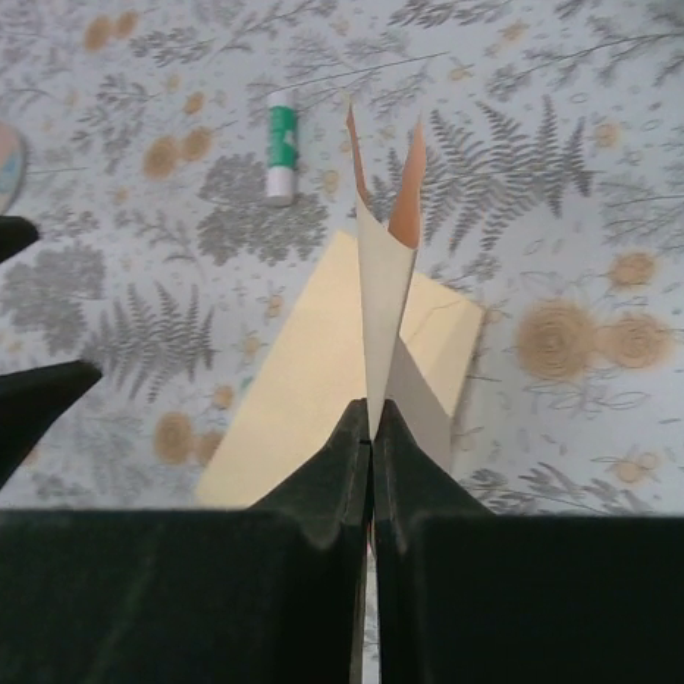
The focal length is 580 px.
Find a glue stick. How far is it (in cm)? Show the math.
Location: (282, 118)
Endpoints: (281, 206), (283, 91)
Size in pixels = √((283 - 281)² + (206 - 91)²) = 115 px
True size ≈ 8.7 cm
Distance from the camera = focal length · true size / size in pixels = 580 · 8.7 / 115 = 43.9 cm
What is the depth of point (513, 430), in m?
0.326
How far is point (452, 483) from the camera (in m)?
0.093
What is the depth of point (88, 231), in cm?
51.8
